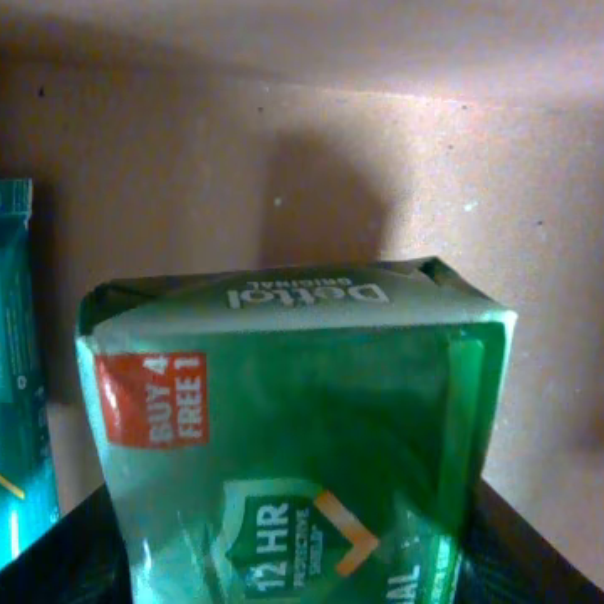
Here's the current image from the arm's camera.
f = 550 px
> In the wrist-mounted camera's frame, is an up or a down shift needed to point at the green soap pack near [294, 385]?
Up.
